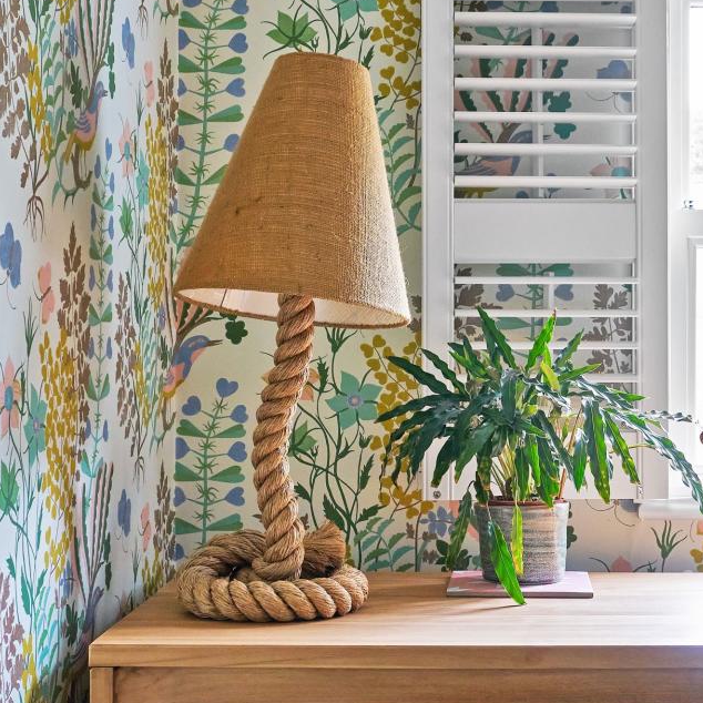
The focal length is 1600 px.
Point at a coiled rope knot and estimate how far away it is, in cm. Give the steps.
Position in the image: (284, 539)
Edge pixels: (266, 619), (295, 295)
Apparent size = √((295 - 266)² + (619 - 295)²) = 325 px
Physical size ≈ 35.0 cm
Depth = focal length · physical size / apparent size = 1600 · 35.0 / 325 = 172.3 cm
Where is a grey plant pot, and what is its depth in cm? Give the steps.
Position in the image: (533, 539)
Edge pixels: (476, 518), (567, 554)
Apparent size = √((567 - 476)² + (554 - 518)²) = 98 px
Physical size ≈ 11.3 cm
Depth = focal length · physical size / apparent size = 1600 · 11.3 / 98 = 184.5 cm
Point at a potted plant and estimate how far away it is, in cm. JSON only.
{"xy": [526, 445], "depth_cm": 177.4}
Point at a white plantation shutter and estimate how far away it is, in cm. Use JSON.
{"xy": [551, 148], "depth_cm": 200.0}
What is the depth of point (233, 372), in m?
2.029
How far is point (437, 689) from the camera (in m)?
1.583
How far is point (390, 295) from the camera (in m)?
1.699
